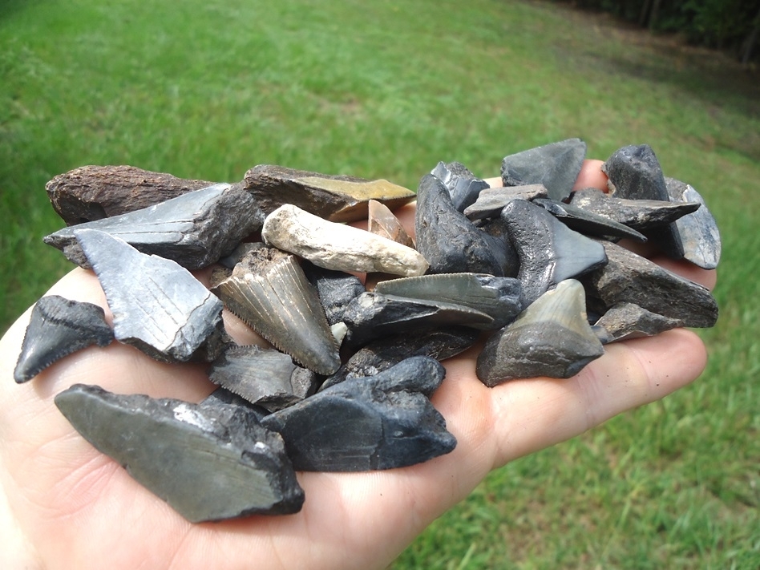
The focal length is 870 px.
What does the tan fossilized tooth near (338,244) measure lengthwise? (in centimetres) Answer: 4.0 cm.
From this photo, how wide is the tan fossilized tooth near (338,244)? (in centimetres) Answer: 1.1 cm.
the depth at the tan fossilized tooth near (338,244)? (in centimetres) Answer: 20.8 cm.
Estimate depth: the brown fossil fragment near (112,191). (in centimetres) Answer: 21.8 cm.
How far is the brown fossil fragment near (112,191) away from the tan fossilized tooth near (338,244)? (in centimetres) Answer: 5.9 cm.
